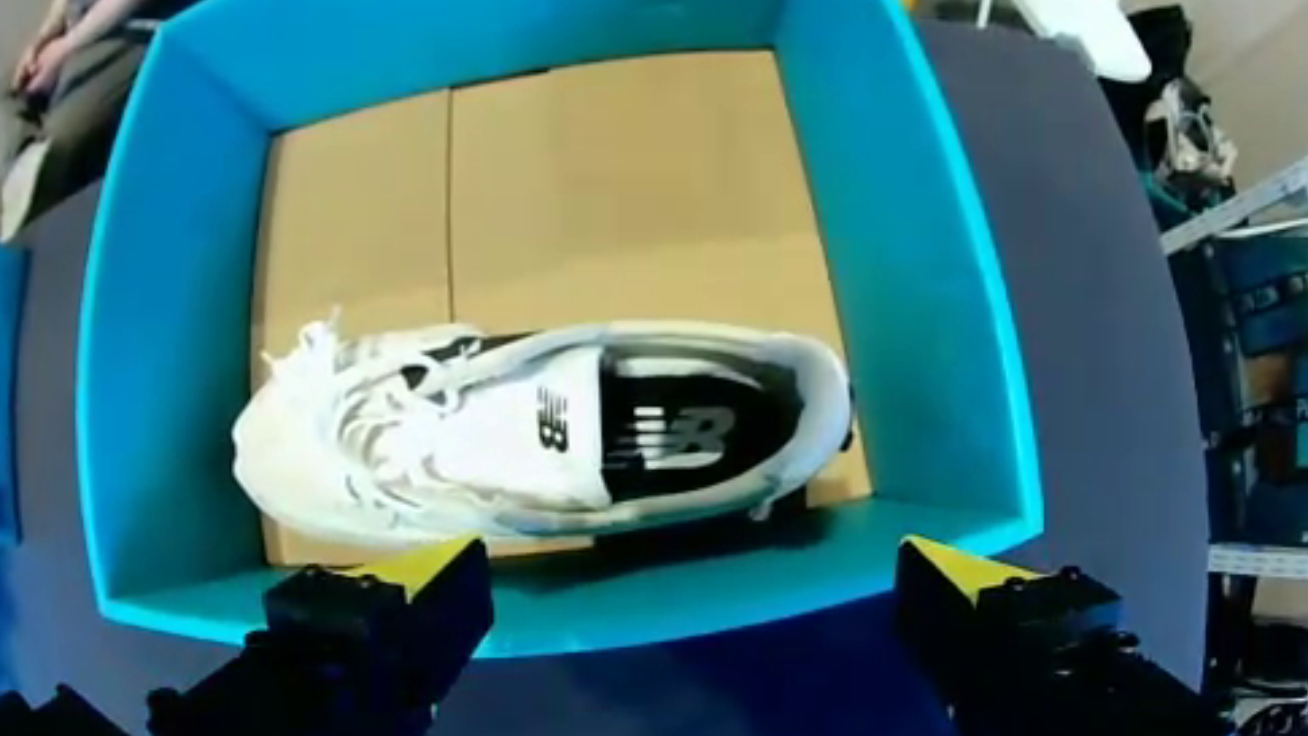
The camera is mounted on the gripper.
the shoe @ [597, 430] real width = 7cm
